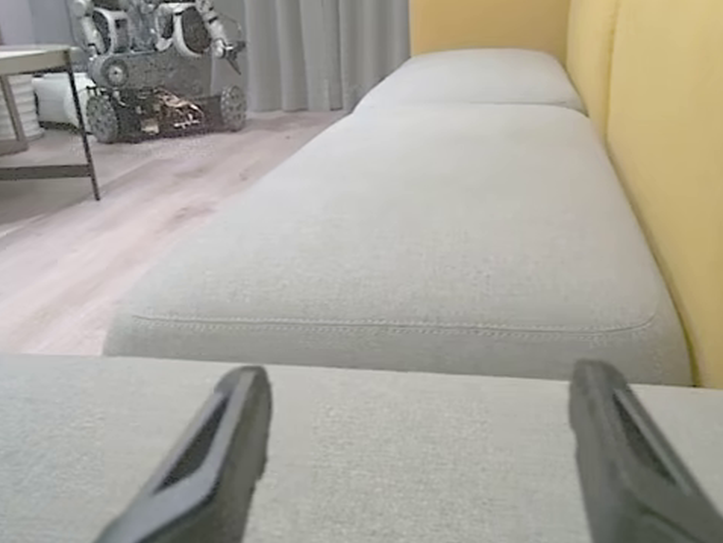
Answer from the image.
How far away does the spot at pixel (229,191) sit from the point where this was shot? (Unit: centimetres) about 247.7 centimetres
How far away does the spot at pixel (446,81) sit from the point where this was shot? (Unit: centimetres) about 203.2 centimetres
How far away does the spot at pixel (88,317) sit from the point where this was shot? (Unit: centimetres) about 156.5 centimetres
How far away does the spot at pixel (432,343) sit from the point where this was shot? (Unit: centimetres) about 65.4 centimetres
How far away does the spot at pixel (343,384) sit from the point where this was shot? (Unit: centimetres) about 48.4 centimetres
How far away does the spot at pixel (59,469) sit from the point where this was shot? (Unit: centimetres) about 40.6 centimetres
